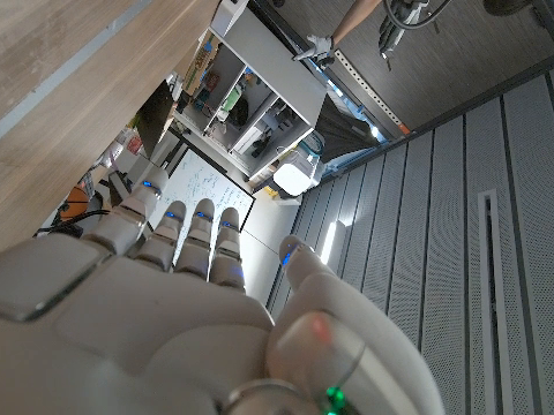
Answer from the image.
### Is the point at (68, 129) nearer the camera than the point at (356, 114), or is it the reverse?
The point at (68, 129)

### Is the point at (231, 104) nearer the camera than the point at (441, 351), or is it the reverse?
The point at (441, 351)

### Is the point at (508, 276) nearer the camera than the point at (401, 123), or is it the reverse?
The point at (508, 276)

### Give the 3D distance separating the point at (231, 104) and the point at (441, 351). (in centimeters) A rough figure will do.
Approx. 201 cm

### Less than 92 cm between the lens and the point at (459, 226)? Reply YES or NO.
NO

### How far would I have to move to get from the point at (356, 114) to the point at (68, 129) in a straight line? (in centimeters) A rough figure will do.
Approx. 241 cm

